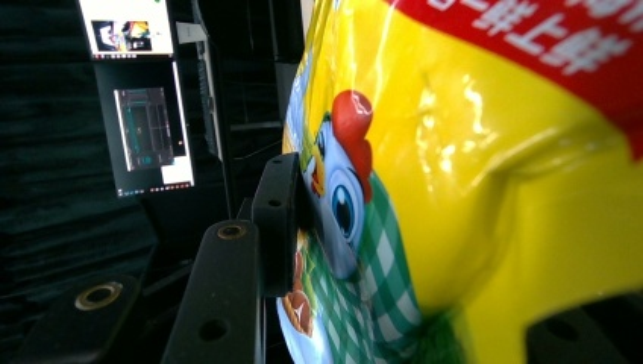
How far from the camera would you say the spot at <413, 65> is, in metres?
0.055 m.

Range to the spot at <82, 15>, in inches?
58.6 in.

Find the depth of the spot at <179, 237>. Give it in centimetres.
200.3 cm.

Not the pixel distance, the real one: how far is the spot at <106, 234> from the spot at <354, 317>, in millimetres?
2525 mm.

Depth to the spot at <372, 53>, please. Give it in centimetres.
6.2 cm.

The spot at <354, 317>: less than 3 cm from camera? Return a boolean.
False

